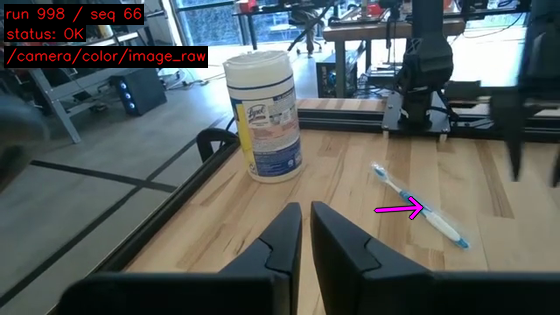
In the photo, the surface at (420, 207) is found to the right of the gripper.
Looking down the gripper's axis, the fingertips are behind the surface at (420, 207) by 260 millimeters.
